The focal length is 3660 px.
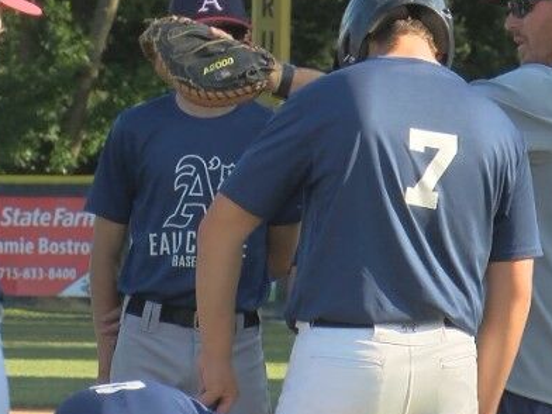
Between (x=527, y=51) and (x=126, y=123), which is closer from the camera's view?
(x=527, y=51)

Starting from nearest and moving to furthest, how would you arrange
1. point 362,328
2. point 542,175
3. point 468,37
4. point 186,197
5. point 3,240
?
point 362,328, point 542,175, point 186,197, point 3,240, point 468,37

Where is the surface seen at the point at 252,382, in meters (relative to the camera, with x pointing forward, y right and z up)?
(12.20, -0.08, -0.58)

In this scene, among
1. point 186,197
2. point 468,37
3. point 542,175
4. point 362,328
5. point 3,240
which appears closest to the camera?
point 362,328

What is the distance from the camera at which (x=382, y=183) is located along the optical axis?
833cm

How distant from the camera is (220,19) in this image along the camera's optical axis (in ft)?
40.6

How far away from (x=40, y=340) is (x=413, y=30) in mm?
30012

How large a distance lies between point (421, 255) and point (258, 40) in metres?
35.3

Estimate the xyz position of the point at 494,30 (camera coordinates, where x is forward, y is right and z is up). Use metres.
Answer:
(72.52, 4.34, 3.50)

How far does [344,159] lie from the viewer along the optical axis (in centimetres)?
831

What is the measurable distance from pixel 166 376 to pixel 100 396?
3.40m

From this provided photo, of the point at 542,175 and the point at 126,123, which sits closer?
the point at 542,175

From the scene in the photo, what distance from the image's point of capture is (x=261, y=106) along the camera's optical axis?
12.5 metres

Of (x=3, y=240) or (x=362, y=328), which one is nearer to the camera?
(x=362, y=328)

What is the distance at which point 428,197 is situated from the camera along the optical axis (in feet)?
27.7

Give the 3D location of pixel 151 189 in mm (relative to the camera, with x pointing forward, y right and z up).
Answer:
(12006, -409, 58)

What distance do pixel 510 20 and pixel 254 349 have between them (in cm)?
234

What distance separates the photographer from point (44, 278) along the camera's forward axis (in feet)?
157

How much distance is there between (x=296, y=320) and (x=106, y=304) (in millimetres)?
4105

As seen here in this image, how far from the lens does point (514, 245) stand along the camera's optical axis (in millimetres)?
8923

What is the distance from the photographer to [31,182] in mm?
49138

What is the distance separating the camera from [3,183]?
1941 inches

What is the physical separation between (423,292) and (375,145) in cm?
37
